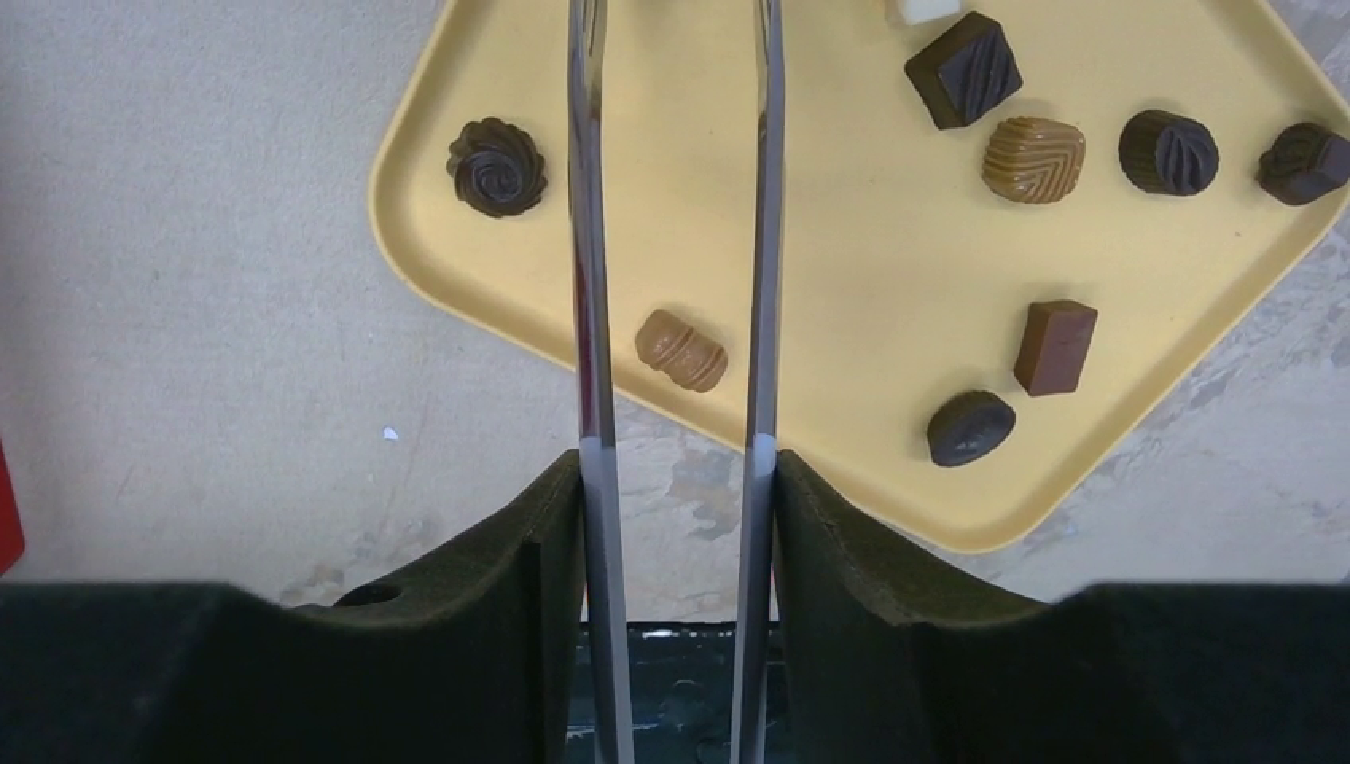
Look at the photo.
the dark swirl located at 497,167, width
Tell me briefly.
0.031 m wide.

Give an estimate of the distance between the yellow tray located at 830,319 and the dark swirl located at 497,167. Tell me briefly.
I'd say 0.130 m.

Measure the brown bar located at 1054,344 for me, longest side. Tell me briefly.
close to 0.038 m

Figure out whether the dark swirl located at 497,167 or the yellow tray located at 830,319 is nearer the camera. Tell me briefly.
The dark swirl is in front.

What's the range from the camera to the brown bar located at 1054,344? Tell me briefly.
I'd say 0.264 m.

